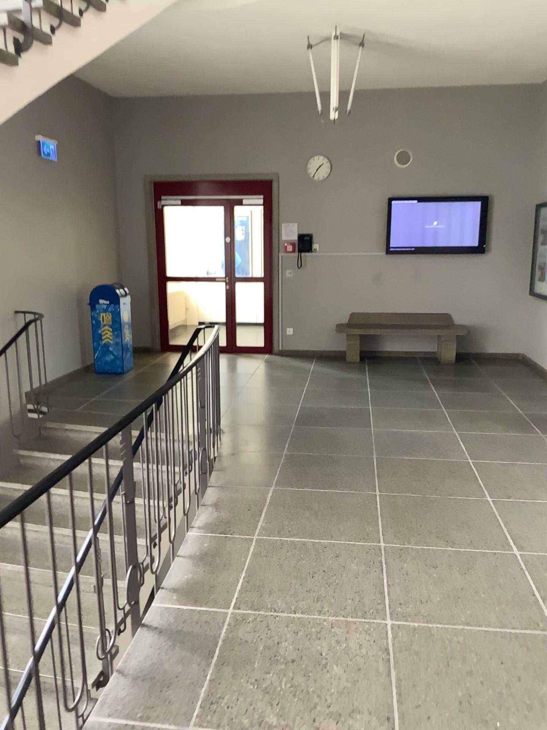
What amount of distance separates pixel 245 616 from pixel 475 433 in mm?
2996

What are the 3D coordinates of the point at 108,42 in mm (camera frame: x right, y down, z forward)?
(-954, -1824, 3535)

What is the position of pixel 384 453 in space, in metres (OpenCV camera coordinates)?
(0.84, 0.72, 4.56)

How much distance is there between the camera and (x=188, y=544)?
3.23 m

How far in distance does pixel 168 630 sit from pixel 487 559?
162 centimetres

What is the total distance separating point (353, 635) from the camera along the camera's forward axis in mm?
2492

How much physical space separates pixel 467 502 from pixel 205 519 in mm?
1597

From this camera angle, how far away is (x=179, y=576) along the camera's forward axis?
2.95m

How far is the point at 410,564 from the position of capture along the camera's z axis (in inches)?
119

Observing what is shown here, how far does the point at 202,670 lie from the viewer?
2305 mm

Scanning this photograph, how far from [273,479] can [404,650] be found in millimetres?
1795

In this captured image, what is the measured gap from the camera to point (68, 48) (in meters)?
3.29

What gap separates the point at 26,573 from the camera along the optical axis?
2.69 m

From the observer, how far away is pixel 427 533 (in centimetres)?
334

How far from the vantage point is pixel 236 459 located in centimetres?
445

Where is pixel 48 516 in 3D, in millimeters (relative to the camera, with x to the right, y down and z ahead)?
(-905, 643, 2459)

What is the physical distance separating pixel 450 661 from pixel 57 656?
1497mm
